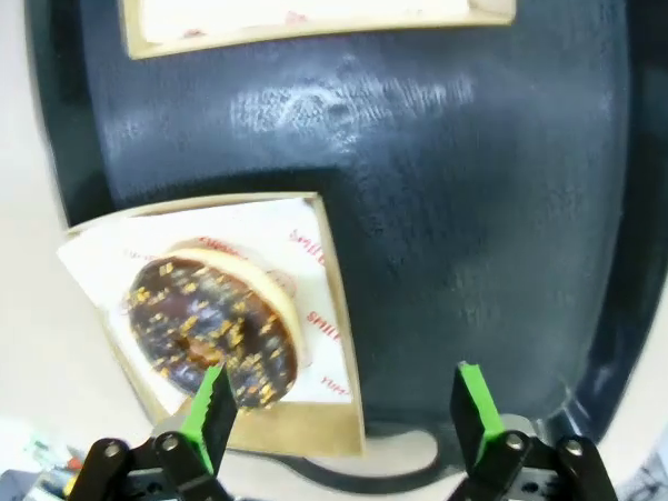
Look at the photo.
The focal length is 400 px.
Q1. Estimate the distance from the camera to point [151, 188]. (Unit: cm)
A1. about 18 cm

Q2. How far from the camera would you say point [656, 206] is (cm)?
A2. about 13 cm

Q3. Distance, point [295, 299] to point [656, 206] (cm)?
A3. about 16 cm

